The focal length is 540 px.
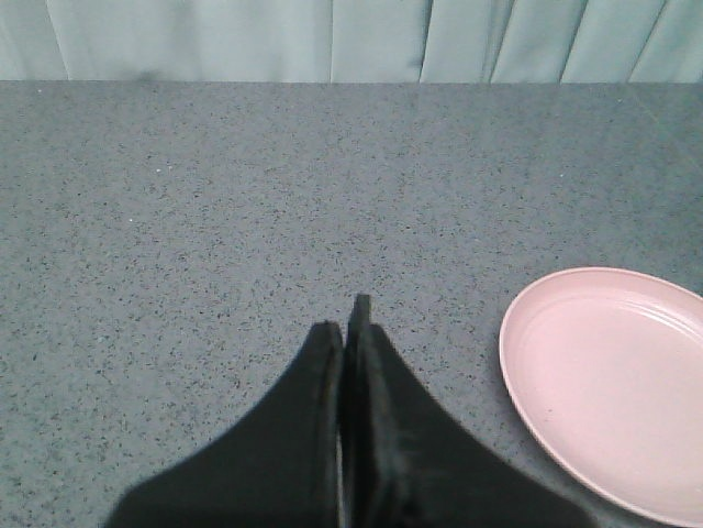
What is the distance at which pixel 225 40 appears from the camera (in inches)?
25.34

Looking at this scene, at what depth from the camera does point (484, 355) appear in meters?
0.400

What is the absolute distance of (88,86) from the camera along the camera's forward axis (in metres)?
0.660

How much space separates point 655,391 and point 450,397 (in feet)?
0.476

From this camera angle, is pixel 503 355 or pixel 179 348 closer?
pixel 503 355

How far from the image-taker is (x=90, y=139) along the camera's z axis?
0.580 m

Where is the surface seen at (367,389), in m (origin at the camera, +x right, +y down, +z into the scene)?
(0.003, 0.026, 0.093)

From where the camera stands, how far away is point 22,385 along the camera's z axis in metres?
0.368

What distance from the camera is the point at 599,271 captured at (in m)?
0.432

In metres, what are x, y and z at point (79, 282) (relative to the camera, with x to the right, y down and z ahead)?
(-0.219, 0.034, 0.436)

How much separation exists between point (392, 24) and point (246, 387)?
0.462m

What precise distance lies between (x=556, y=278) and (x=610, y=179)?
19.9cm

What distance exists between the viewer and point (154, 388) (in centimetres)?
37.1

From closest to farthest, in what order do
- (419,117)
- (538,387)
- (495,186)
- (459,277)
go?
(538,387), (459,277), (495,186), (419,117)

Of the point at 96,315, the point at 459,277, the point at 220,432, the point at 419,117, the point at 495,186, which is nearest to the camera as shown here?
the point at 220,432

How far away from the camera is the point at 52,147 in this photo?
0.566 m

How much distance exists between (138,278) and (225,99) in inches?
11.50

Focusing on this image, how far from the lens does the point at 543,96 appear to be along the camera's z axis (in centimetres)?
69.2

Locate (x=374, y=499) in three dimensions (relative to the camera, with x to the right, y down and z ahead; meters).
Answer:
(0.003, 0.035, 0.073)

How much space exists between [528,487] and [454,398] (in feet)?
1.063

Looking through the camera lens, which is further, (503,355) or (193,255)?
(193,255)

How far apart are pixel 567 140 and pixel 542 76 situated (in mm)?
139

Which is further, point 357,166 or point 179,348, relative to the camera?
point 357,166
